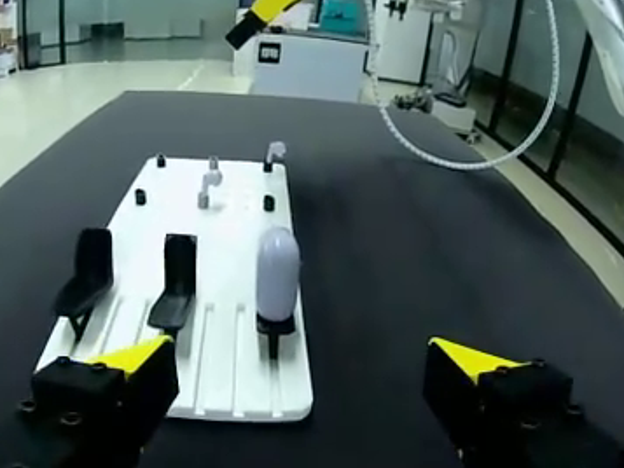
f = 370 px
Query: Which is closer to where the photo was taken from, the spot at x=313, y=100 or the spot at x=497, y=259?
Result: the spot at x=497, y=259
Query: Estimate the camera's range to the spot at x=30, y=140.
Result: 1.952 m
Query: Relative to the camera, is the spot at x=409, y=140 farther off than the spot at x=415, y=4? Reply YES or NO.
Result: NO
